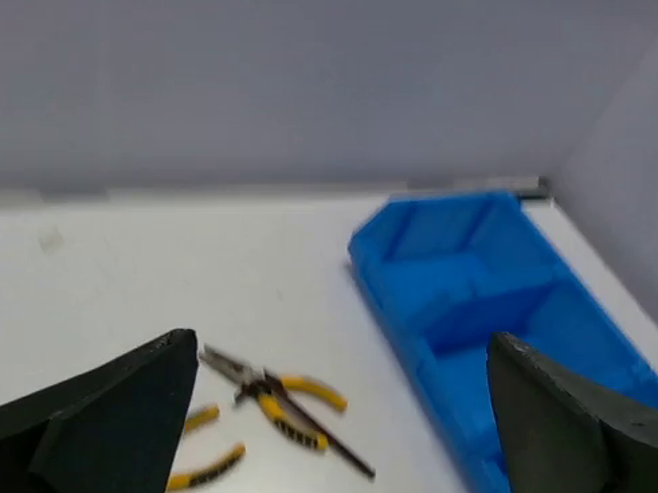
From the camera's view, which side of the gripper, right or left, is the same side the yellow-handled pliers @ (181, 480) is on?
[A] left
[B] right
A
If this photo were printed on thin paper and viewed from the front, which side would the yellow-handled pliers @ (181, 480) be on, left or right?
[A] left
[B] right
A
